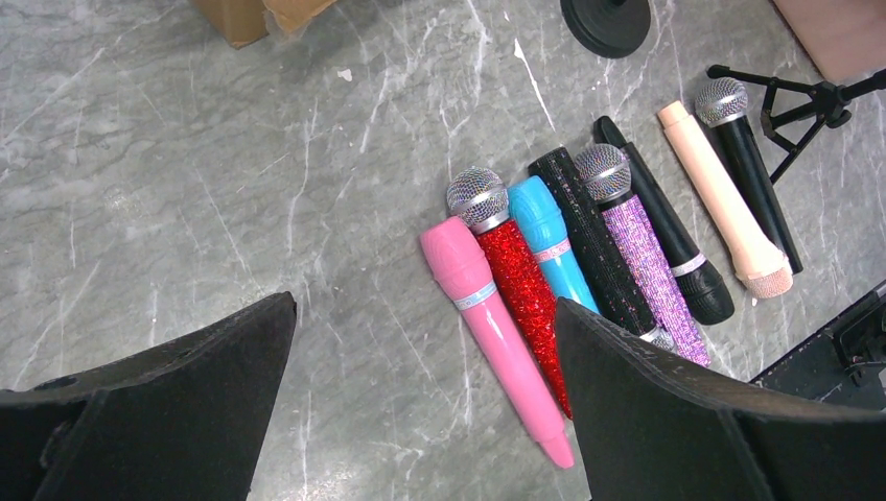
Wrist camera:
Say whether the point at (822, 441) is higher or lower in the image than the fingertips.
The point at (822, 441) is lower in the image.
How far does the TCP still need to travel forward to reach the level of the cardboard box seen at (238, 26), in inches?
10.2 in more.
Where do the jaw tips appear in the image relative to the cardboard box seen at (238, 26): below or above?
The jaw tips appear below the cardboard box seen at (238, 26) in the image.
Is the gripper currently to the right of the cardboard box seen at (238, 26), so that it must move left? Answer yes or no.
Yes.
